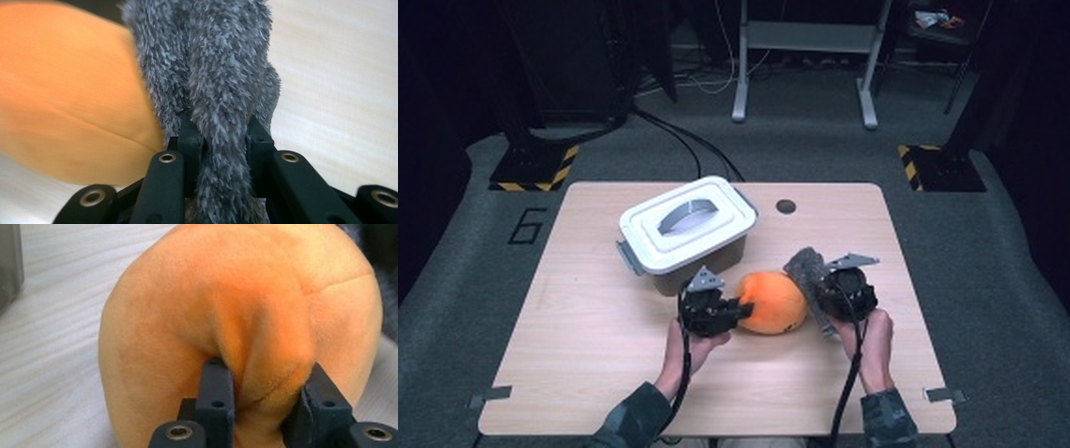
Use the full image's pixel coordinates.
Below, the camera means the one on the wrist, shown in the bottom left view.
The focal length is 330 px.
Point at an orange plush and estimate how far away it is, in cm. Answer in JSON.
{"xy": [242, 313], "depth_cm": 8.7}
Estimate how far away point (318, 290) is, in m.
0.091
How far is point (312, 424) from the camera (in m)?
0.076
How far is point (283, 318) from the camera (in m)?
0.084
